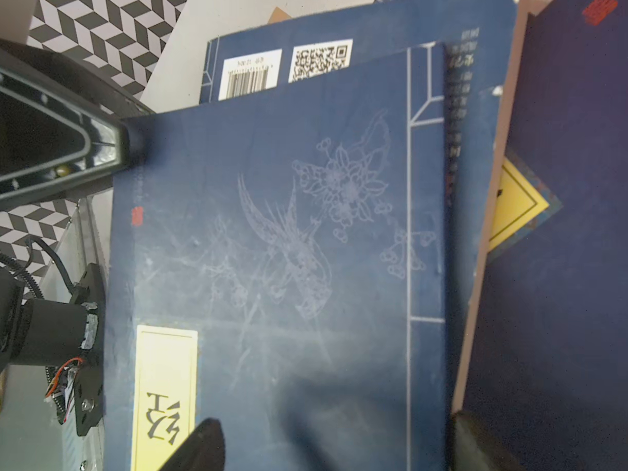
<question>How far must the end effector travel sideways and vertically to aim directly at the navy book at x=626, y=386? Round it.</question>
<answer>0.08m right, 0.02m up</answer>
